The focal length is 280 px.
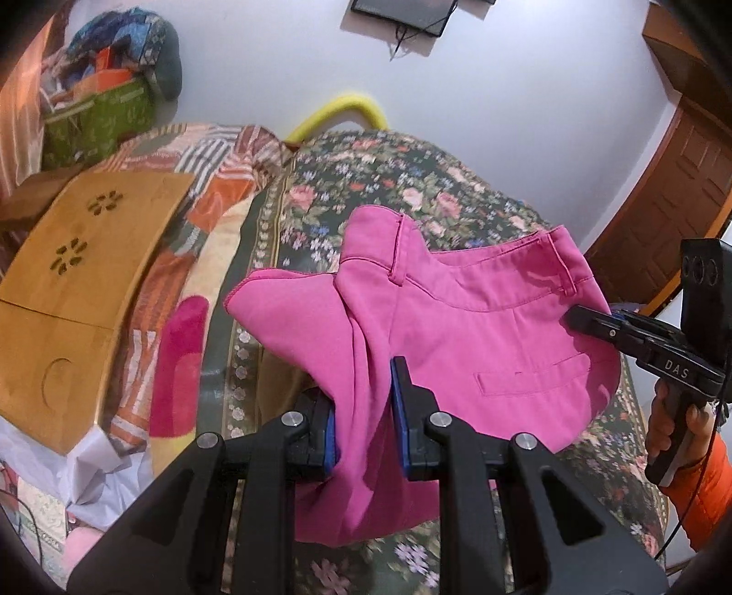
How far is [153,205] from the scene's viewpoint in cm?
35.1

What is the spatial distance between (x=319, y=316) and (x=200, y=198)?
55.6 centimetres

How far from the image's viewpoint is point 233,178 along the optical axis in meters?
0.561

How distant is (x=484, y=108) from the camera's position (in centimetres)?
110.7

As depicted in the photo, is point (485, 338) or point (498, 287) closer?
point (485, 338)

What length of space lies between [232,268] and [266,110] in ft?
3.696

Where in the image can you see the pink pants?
(480, 329)

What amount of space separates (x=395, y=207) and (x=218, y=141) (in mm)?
516

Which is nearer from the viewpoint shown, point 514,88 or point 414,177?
point 414,177

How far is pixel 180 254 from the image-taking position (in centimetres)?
38.8

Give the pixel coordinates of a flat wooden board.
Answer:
[82, 256]

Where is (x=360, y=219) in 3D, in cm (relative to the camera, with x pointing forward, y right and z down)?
(14.8, -0.4, -4.1)

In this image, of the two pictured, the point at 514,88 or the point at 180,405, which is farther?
the point at 514,88

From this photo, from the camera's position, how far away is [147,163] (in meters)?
0.435

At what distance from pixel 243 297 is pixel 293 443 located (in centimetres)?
7.9

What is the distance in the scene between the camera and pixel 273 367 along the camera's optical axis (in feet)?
0.688

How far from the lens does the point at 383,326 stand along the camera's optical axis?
11.8cm

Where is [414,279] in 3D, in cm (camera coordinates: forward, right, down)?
(13.9, 2.3, -0.8)

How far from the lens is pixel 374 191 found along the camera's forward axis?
44.1 cm
